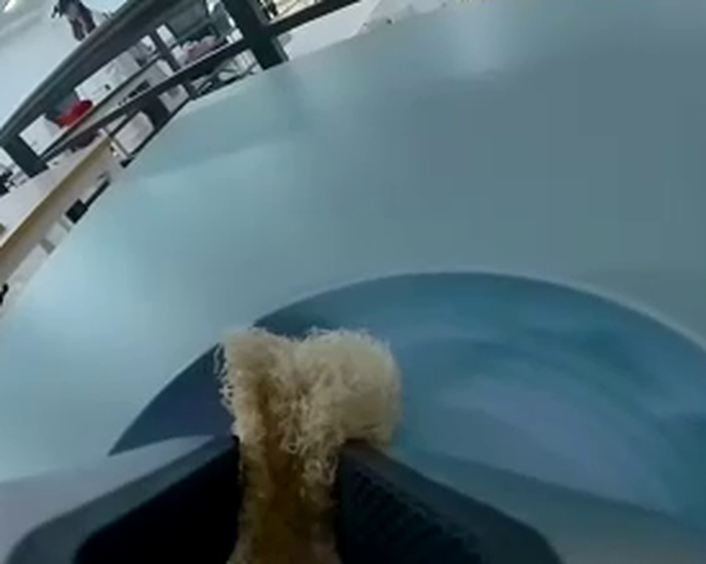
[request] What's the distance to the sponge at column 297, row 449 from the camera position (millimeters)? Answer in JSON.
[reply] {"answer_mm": 104}
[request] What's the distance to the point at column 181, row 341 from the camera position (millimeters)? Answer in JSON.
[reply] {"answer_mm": 229}
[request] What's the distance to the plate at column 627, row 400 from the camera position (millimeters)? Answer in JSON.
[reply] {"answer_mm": 114}
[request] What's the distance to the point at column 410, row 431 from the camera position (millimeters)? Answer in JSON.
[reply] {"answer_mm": 141}
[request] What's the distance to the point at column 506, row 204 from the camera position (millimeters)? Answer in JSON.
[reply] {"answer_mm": 202}
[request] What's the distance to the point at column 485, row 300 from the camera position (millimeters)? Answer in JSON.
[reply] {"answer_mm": 143}
